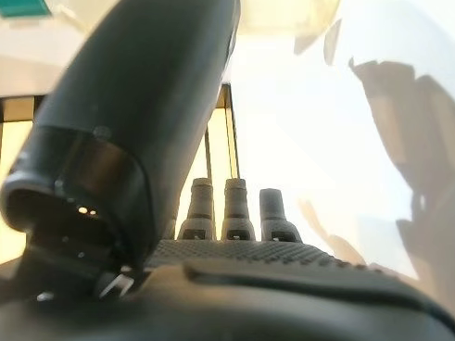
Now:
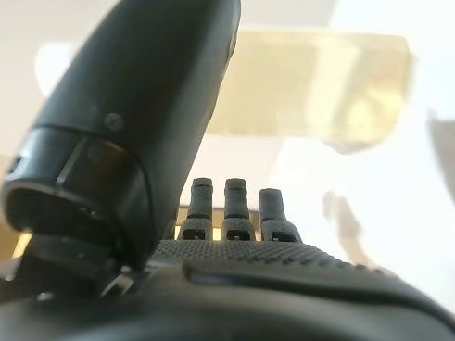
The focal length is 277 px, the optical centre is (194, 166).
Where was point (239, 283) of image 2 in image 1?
on the gripper
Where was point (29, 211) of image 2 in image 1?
on the gripper
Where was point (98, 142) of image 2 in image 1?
on the gripper
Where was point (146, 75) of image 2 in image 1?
on the gripper
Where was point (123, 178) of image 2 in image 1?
on the gripper
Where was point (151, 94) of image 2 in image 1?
on the gripper
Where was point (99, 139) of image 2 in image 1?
on the gripper
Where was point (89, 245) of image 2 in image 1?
on the gripper
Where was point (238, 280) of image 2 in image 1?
on the gripper
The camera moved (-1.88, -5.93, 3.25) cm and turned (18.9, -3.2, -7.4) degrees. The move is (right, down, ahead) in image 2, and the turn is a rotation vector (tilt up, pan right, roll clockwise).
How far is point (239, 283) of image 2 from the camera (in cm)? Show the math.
Match in image 1: it moves with the camera, so can't triangulate
Estimated depth ≈ 6.0 cm
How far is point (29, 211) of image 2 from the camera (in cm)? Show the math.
Match in image 1: it moves with the camera, so can't triangulate
Estimated depth ≈ 5.6 cm
